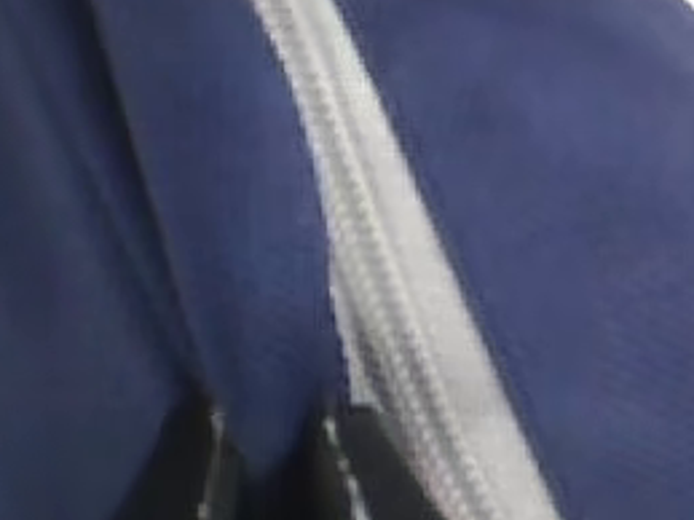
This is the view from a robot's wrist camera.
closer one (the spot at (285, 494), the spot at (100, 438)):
The spot at (285, 494)
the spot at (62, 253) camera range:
133 mm
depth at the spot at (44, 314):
135 mm
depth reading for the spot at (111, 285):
129 mm
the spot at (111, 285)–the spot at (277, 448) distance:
29 mm
